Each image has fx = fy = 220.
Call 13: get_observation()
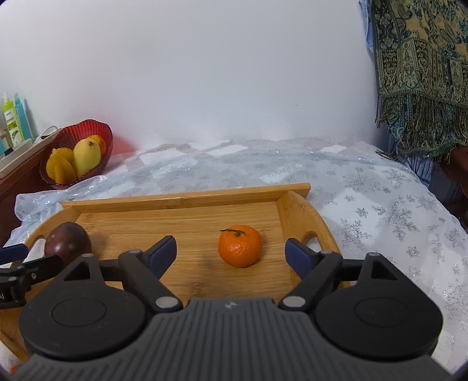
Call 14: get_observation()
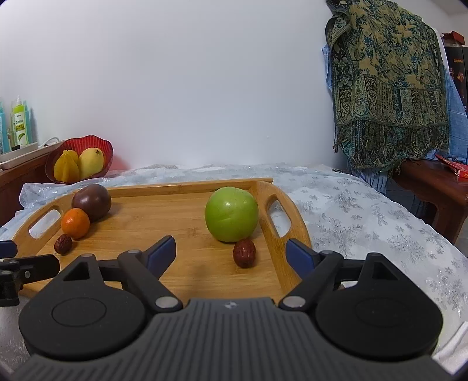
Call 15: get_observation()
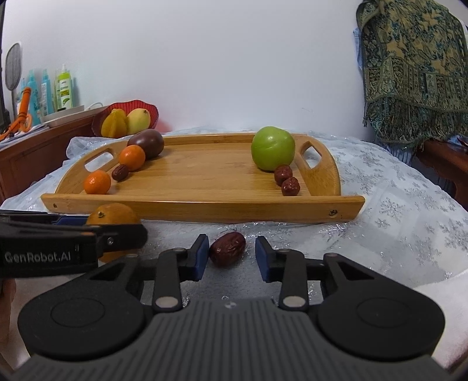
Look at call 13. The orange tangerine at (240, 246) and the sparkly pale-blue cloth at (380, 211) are 197 millimeters apart.
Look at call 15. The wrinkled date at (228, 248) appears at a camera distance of 158 millimeters.
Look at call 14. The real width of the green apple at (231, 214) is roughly 58 millimeters.
